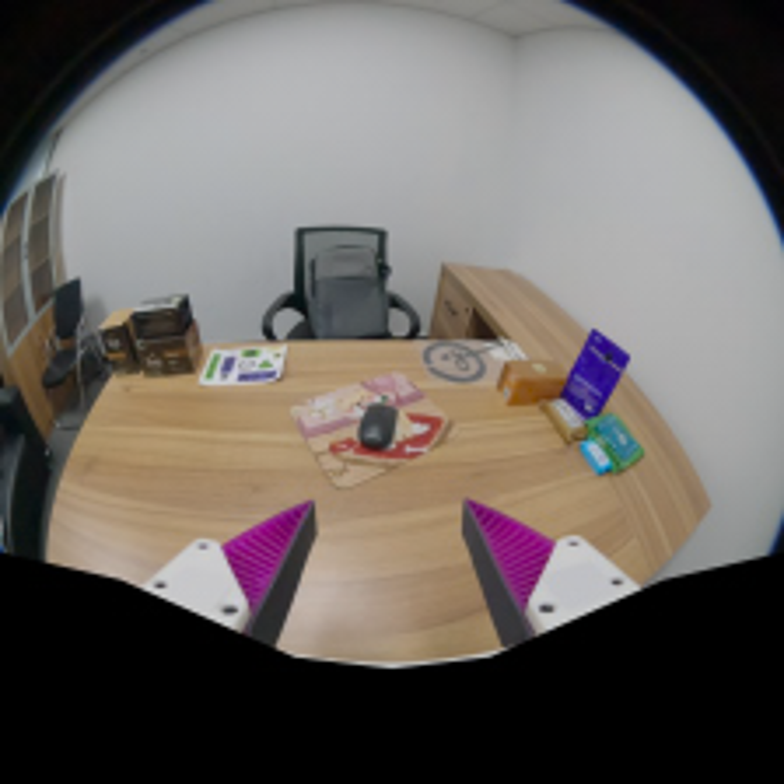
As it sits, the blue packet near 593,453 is 2.4 centimetres tall.
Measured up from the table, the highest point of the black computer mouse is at 2.8 centimetres.
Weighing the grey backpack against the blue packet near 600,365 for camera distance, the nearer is the blue packet.
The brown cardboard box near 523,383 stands 7.8 centimetres high.
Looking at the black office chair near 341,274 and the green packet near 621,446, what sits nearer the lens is the green packet.
